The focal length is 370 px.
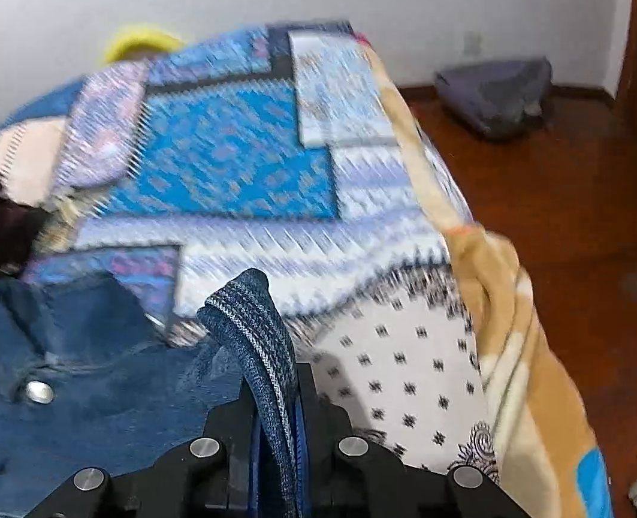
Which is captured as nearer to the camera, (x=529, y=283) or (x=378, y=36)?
(x=529, y=283)

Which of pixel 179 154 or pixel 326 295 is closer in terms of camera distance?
pixel 326 295

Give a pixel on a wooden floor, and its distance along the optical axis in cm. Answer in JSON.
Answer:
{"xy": [581, 186], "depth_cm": 104.1}

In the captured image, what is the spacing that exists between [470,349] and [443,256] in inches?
3.07

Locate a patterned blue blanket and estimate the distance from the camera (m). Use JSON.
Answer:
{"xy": [245, 157], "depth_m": 0.433}

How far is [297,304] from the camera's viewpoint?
0.29 meters

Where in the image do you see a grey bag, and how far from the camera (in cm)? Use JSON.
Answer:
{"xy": [497, 97], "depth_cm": 108.3}

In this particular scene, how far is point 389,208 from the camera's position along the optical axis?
1.213 feet

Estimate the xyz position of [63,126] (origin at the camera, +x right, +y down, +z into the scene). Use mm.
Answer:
(-436, -246, 507)

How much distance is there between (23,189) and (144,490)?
585 millimetres

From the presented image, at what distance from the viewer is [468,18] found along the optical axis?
3.758ft

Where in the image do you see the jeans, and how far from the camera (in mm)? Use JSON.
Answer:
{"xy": [65, 385], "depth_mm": 212}

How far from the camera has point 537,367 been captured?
22.1cm

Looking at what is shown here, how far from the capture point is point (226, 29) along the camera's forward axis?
43.65 inches

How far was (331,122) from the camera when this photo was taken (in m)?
0.46

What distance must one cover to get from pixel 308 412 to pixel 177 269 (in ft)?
0.82

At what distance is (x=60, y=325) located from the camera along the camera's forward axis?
0.24 meters

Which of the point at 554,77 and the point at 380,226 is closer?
the point at 380,226

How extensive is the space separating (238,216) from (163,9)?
1136 millimetres

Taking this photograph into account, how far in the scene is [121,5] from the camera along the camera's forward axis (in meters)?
0.93

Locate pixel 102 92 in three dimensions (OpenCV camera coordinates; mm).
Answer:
(-368, -305, 524)
